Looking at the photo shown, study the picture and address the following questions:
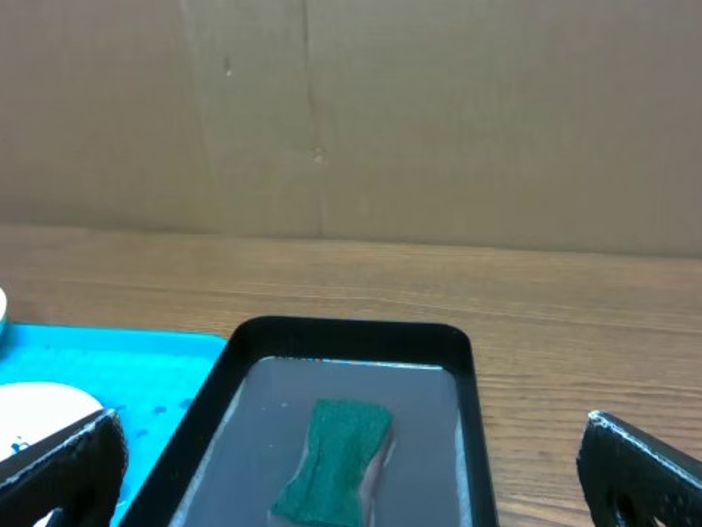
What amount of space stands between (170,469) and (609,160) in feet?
1.74

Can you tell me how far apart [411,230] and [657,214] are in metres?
0.29

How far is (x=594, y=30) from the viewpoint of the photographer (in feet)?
1.57

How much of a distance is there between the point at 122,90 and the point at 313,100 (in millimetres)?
257

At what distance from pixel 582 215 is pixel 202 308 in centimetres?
45.6

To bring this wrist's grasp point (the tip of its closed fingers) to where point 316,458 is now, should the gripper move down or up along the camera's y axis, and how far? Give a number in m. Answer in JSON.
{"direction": "down", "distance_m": 0.083}

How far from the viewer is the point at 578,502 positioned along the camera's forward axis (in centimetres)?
28.2

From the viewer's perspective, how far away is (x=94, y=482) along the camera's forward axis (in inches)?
3.34

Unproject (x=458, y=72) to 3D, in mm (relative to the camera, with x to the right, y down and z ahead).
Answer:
(119, -211, 522)

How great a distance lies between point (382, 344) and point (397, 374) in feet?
0.09

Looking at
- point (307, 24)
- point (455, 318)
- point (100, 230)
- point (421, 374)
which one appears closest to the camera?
point (421, 374)

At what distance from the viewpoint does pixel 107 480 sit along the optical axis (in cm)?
8.9

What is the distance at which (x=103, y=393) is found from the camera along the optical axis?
0.38 meters

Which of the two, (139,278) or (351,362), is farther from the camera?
(139,278)

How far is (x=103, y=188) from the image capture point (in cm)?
69.2

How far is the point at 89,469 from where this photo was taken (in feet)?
0.27

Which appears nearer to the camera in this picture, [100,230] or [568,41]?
[568,41]

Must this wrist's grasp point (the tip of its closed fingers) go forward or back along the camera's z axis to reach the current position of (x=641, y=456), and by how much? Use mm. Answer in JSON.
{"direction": "back", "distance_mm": 19}

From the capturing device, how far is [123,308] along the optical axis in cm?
50.4

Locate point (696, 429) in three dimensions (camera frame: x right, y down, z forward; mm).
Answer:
(243, 116, 330)

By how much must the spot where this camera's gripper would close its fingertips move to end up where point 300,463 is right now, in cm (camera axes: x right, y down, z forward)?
(-3.2, 9.5, 21.4)

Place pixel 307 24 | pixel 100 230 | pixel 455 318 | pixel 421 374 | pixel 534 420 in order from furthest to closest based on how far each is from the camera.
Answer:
pixel 100 230 > pixel 307 24 > pixel 455 318 > pixel 421 374 > pixel 534 420

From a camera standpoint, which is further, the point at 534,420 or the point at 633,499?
the point at 534,420

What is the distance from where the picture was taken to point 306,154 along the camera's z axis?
60.0cm

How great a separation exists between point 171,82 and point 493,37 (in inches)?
15.20

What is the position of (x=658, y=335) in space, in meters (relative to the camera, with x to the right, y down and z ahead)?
(0.280, 0.066, 0.430)

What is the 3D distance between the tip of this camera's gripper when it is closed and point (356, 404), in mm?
231
